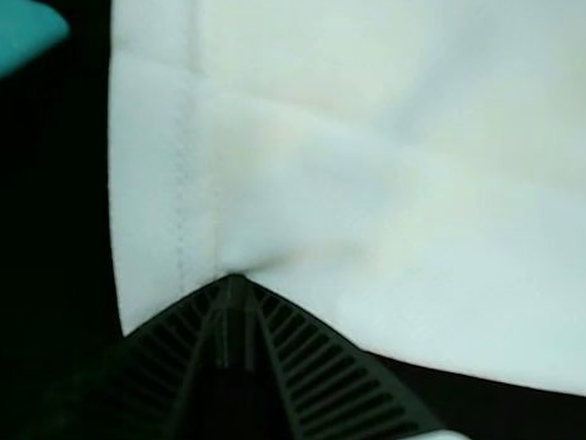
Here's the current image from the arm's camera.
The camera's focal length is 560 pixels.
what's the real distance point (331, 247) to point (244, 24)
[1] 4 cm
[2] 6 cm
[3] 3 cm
[2]
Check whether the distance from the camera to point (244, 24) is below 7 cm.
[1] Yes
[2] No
[2]
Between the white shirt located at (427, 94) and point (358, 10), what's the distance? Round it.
3 cm
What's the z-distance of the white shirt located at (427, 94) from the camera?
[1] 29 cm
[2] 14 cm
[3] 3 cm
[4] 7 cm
[2]
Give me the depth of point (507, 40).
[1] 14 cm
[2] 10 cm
[1]
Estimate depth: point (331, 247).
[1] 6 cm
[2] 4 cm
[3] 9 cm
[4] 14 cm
[4]
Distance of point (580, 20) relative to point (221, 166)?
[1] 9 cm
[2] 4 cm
[1]
